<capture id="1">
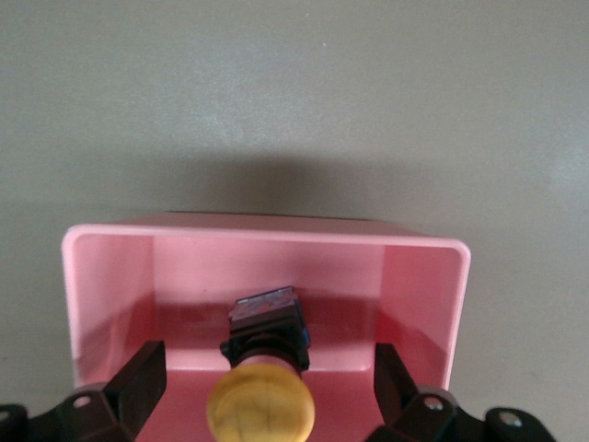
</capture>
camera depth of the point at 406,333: 176 millimeters.
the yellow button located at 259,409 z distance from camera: 119 millimeters.
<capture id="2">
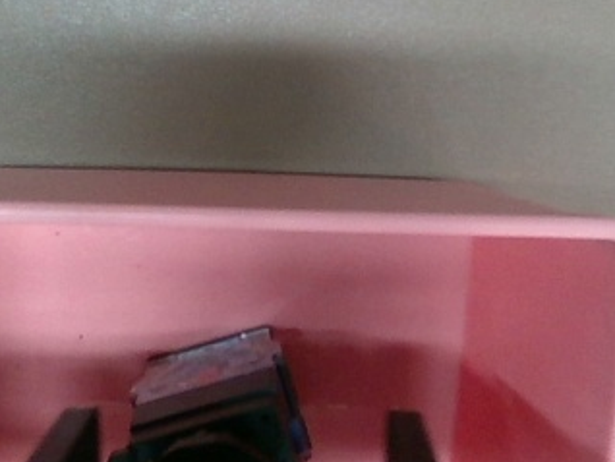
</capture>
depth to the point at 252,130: 181 millimeters.
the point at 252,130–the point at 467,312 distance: 73 millimeters.
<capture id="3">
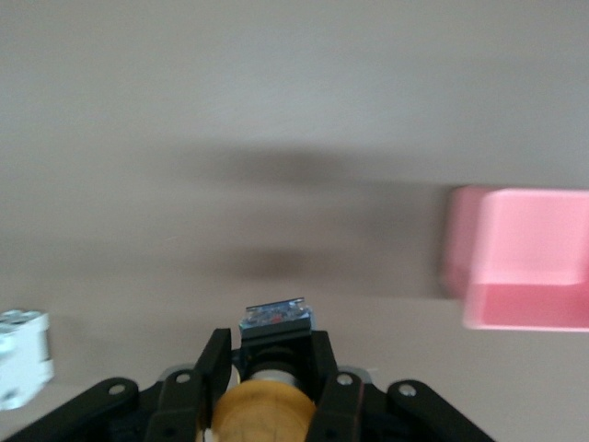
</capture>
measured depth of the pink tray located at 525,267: 333 millimeters.
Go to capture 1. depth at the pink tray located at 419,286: 165 millimeters.
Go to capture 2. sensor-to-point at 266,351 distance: 180 millimeters.
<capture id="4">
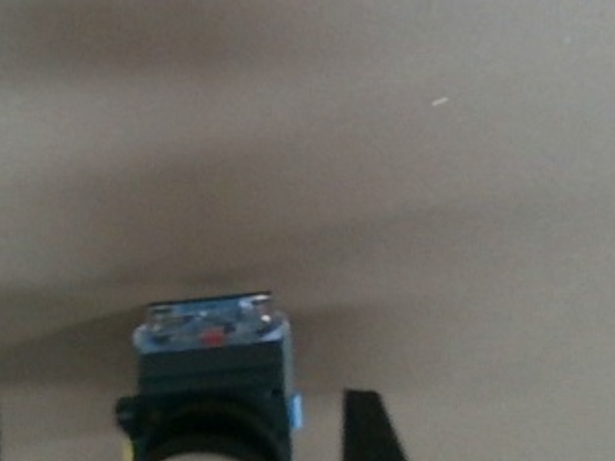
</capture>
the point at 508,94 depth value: 189 millimeters.
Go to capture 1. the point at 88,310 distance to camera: 127 millimeters.
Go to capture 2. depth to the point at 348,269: 192 millimeters.
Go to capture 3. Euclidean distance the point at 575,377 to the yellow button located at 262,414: 399 millimeters.
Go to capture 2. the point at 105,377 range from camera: 193 millimeters.
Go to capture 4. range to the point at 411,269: 201 millimeters.
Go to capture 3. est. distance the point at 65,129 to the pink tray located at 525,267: 432 millimeters.
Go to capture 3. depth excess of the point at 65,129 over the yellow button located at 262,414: 189 millimeters.
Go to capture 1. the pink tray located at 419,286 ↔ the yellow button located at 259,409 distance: 89 millimeters.
